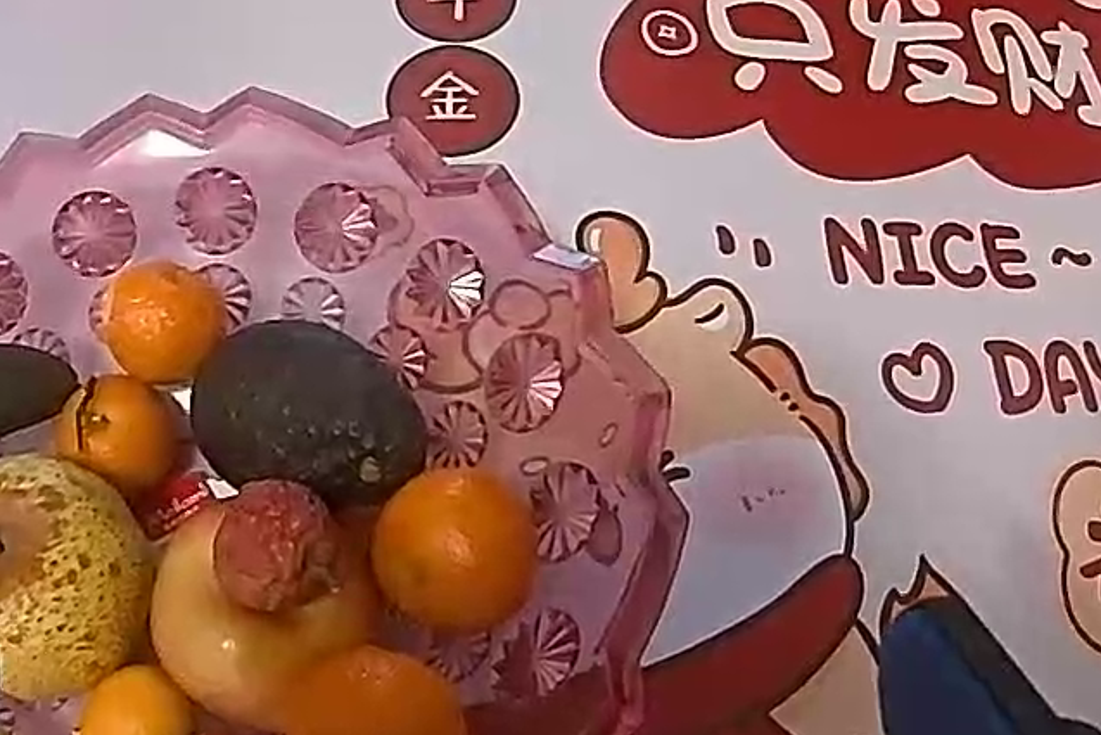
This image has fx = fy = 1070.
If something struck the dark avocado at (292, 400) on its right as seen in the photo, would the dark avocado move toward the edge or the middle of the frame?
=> the edge
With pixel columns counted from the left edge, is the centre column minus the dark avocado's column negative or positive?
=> positive
